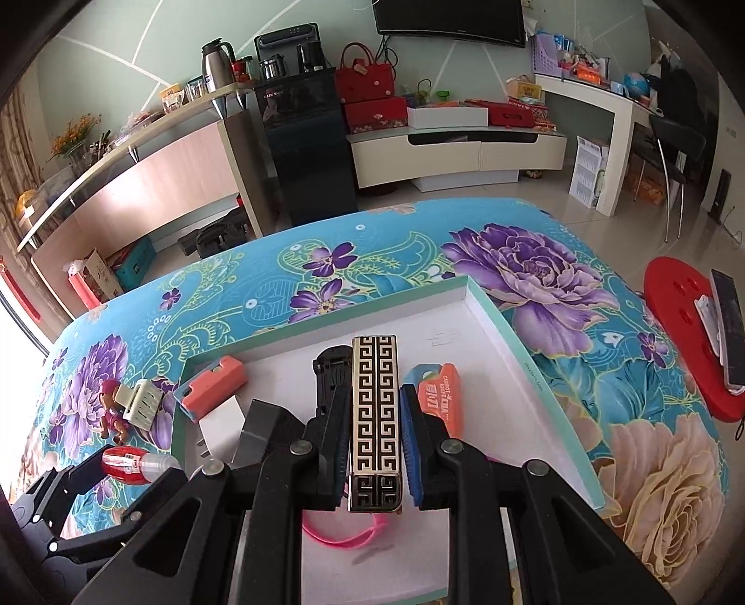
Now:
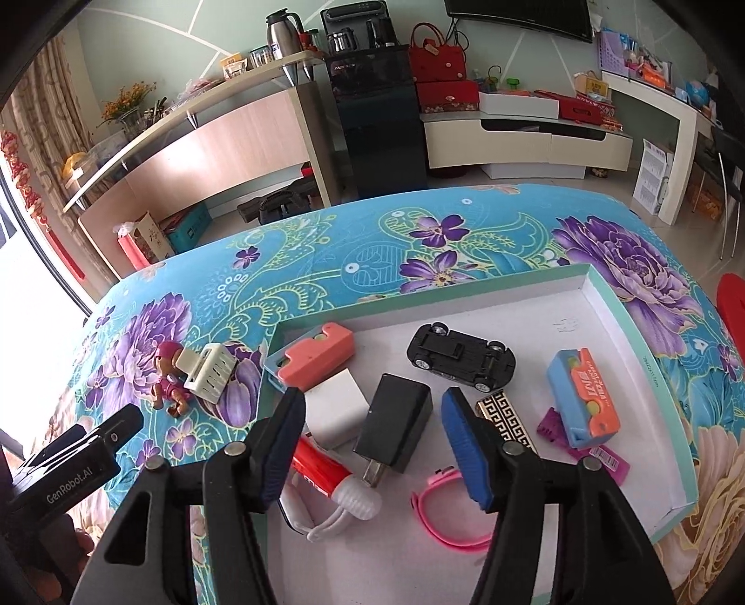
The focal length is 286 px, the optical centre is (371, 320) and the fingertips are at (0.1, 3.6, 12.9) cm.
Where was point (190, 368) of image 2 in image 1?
[127, 402]
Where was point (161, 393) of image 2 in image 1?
[106, 424]
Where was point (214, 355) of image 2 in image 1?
[143, 390]
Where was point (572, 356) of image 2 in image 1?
[431, 371]
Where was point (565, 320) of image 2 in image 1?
[442, 334]
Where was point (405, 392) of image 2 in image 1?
[269, 414]
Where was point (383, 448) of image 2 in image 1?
[251, 462]
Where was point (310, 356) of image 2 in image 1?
[207, 386]
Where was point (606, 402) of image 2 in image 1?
[446, 416]
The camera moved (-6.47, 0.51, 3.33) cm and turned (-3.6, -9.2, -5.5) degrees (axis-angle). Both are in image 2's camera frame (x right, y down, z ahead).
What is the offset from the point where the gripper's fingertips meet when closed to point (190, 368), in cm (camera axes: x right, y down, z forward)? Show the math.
Same point in image 1: (127, 402)
Lens distortion: too large to triangulate
Depth ≈ 23.1 cm
Right of the camera ≈ -17.2 cm
Down from the camera ≈ 4.6 cm
Offset = (right, down, depth) - fingertips = (-17.2, 4.6, 23.1) - (0.1, 3.6, 12.9) = (-17.3, 1.0, 10.2) cm
Would closing now pinch that exact spot? no
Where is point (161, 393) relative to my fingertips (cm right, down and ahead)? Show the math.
Same point in image 1: (106, 424)
Lens distortion: too large to triangulate
Depth ≈ 21.7 cm
Right of the camera ≈ -20.4 cm
Down from the camera ≈ 7.1 cm
Offset = (right, down, depth) - fingertips = (-20.4, 7.1, 21.7) - (0.1, 3.6, 12.9) = (-20.5, 3.5, 8.8) cm
Would closing now pinch that exact spot? no
